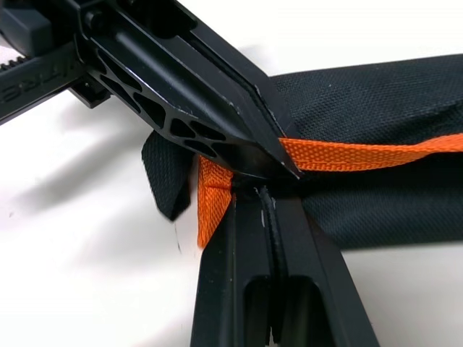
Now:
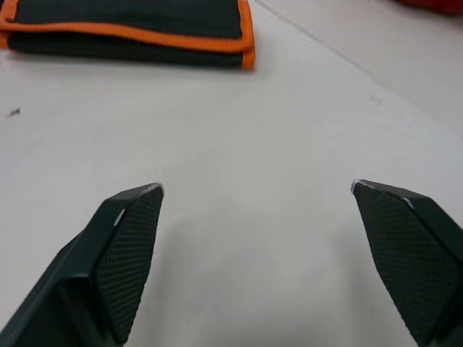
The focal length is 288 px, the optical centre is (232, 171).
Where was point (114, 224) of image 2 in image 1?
on the gripper
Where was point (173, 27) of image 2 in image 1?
out of view
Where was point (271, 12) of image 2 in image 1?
out of view
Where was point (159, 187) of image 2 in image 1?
on the gripper
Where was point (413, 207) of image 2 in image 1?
on the gripper
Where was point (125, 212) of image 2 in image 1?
on the gripper
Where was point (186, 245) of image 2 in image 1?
out of view
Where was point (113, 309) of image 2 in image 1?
on the gripper
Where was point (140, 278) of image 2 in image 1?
on the gripper
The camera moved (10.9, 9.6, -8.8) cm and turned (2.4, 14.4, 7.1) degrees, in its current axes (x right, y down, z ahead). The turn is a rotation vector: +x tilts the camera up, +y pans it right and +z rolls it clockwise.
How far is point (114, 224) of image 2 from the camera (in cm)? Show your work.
In image 1: it moves with the camera, so can't triangulate
Depth ~ 6.5 cm
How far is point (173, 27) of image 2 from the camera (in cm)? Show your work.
In image 1: out of view, so can't triangulate
Depth ~ 18.9 cm
